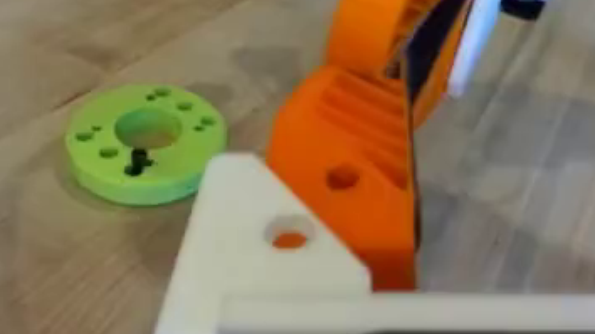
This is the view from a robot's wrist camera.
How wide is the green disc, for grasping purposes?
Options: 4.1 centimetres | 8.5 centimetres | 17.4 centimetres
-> 8.5 centimetres
